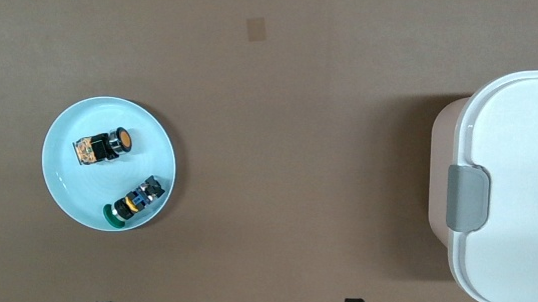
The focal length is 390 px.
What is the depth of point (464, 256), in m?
0.373
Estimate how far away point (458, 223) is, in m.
0.368
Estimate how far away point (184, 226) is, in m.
0.543
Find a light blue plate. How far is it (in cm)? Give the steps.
Position in the image: (80, 189)
Edge pixels: (108, 97), (108, 230)
Apparent span = 230 - 97 = 133 px
Real span ≈ 18.1 cm
Depth = focal length × real span / apparent span = 390 × 18.1 / 133 = 53.1 cm
